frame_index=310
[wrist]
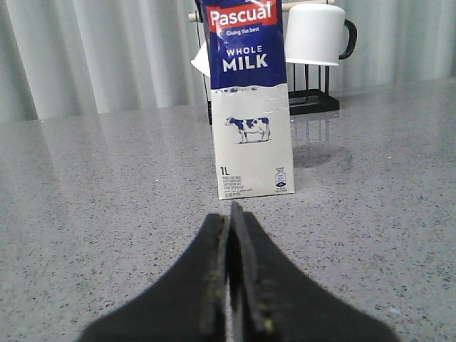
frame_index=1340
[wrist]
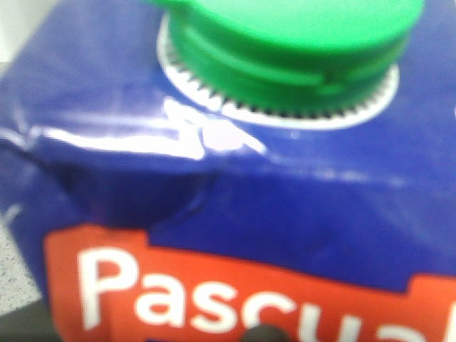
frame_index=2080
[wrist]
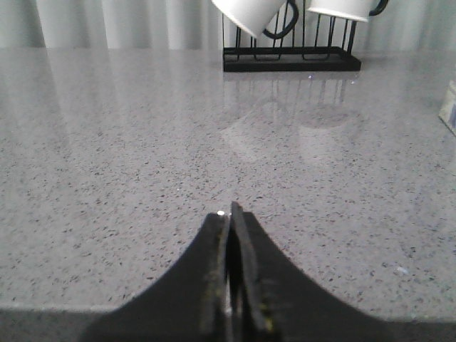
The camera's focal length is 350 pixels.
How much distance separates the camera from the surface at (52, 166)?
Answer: Roughly 300 millimeters.
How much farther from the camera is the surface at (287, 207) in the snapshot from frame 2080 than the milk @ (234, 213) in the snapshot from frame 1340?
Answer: 189 millimeters.
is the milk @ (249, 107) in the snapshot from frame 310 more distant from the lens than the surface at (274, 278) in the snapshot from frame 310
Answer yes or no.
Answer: Yes.
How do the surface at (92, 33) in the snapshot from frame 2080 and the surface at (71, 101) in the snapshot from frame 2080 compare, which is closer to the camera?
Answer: The surface at (71, 101) in the snapshot from frame 2080.
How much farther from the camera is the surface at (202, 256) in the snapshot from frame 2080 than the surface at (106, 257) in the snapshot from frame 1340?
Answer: 23 millimeters.
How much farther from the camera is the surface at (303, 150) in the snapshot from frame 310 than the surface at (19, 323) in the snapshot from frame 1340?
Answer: 376 millimeters.
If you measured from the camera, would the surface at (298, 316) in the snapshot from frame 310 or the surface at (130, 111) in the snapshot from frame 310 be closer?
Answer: The surface at (298, 316) in the snapshot from frame 310.
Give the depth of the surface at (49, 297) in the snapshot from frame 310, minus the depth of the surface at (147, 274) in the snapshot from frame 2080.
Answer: 45 millimeters.
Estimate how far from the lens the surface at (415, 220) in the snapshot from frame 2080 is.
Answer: Roughly 234 millimeters.
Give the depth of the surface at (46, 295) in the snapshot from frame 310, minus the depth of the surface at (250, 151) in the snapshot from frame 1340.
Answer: 185 millimeters.
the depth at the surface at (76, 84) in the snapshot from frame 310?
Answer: Roughly 775 millimeters.
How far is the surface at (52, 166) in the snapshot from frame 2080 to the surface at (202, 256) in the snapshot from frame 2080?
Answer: Roughly 256 millimeters.
